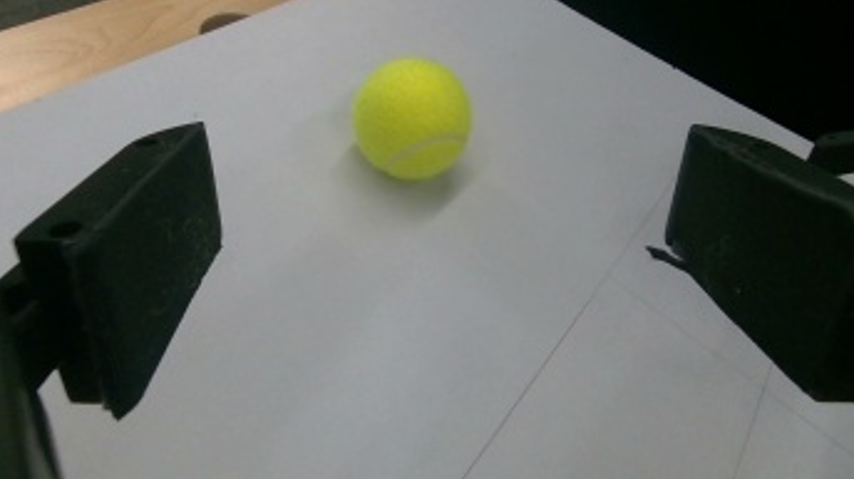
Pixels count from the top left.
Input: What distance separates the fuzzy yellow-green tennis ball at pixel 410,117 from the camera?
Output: 27.2 cm.
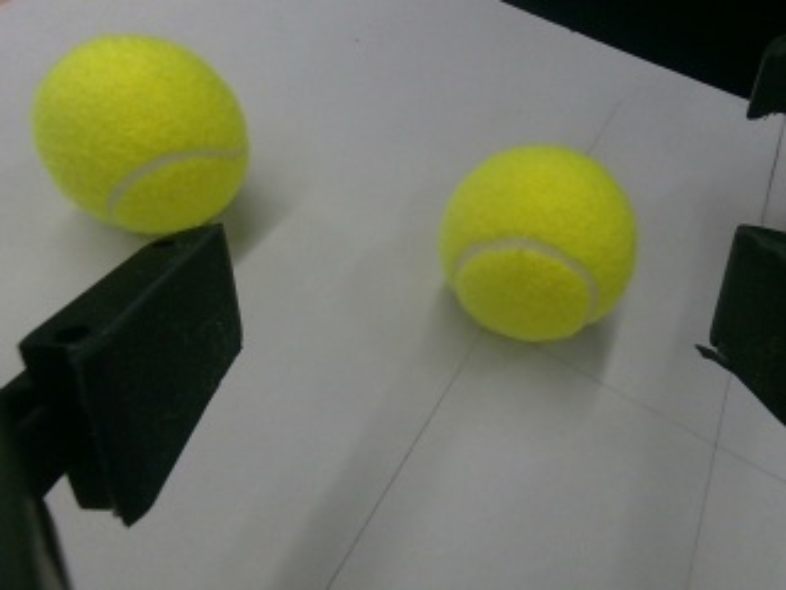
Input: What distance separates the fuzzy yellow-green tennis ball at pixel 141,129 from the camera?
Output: 16.0 cm.
